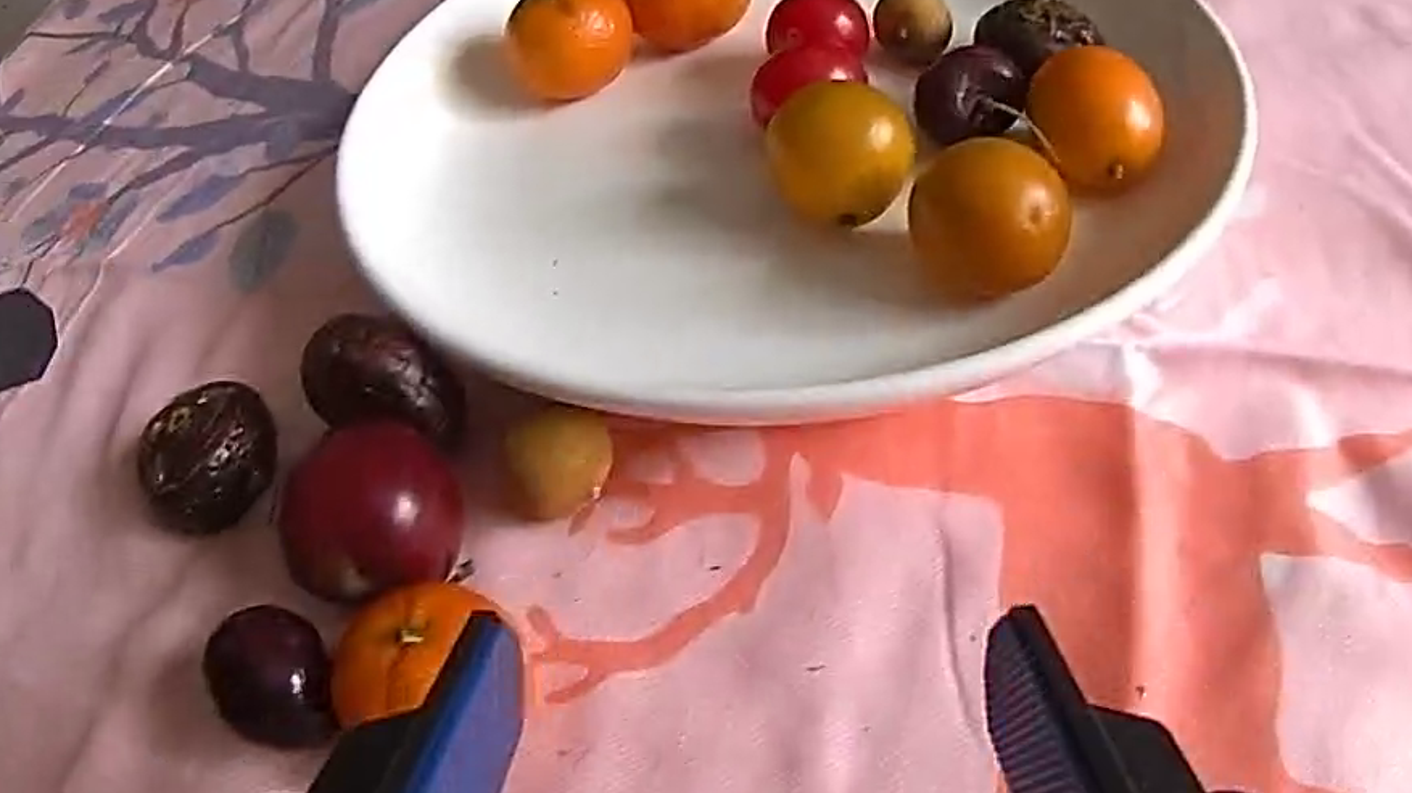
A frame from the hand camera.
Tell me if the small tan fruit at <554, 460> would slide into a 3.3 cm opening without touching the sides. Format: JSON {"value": true}
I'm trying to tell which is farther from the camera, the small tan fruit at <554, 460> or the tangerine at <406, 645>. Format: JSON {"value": "small tan fruit"}
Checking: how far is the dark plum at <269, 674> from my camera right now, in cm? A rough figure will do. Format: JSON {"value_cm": 17}
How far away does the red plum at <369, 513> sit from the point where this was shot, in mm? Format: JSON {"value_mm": 179}
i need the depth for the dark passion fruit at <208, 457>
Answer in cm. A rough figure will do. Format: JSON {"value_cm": 21}
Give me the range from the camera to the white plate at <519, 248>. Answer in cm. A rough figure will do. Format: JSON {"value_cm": 26}
